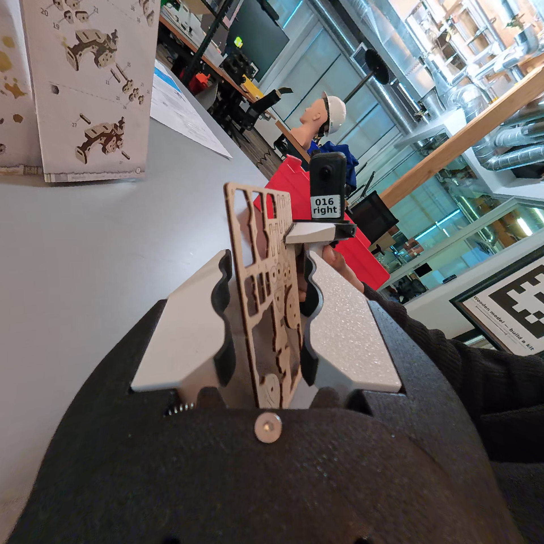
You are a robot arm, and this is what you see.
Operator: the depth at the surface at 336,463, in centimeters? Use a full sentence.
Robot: Measured from the camera, the surface at 336,463 is 4.5 centimeters away.
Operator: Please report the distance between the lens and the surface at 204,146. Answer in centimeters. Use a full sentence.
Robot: The z-distance from the camera to the surface at 204,146 is 42.9 centimeters.
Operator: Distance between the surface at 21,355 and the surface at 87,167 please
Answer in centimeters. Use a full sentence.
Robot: The segment joining the surface at 21,355 and the surface at 87,167 has a length of 13.6 centimeters.
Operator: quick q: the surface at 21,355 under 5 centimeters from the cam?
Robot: No.
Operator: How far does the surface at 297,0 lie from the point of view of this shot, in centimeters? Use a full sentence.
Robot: Seen from the camera, the surface at 297,0 lies at a depth of 488.8 centimeters.
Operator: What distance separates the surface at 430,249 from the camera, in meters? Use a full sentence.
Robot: The distance between the lens and the surface at 430,249 is 3.586 meters.
